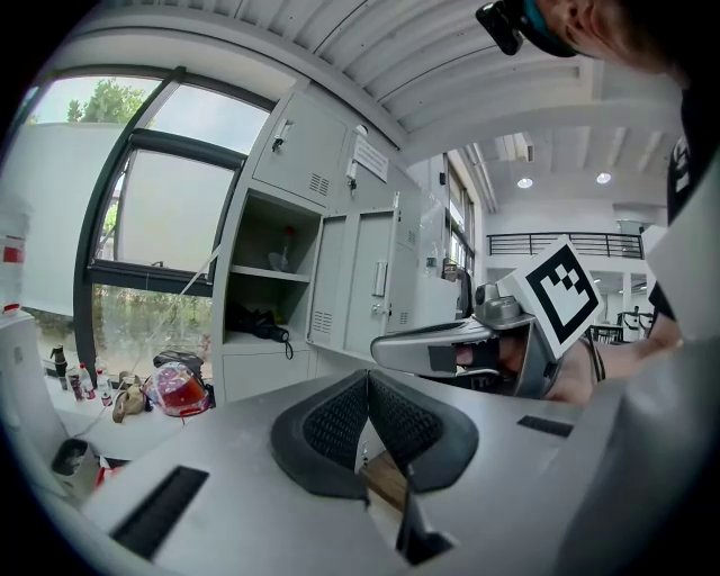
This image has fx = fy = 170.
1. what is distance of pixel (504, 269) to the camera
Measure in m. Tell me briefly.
In camera coordinates, pixel (504, 269) has a depth of 4.952 m.
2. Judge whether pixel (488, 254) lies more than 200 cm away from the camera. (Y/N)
Y
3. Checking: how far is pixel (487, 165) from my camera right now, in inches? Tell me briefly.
The camera sees pixel (487, 165) at a depth of 145.5 in.
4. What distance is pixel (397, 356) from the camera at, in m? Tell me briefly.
Pixel (397, 356) lies at roughly 0.134 m from the camera.
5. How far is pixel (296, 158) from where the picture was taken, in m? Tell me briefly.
From the lens, pixel (296, 158) is about 0.446 m away.
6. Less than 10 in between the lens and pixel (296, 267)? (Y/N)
N
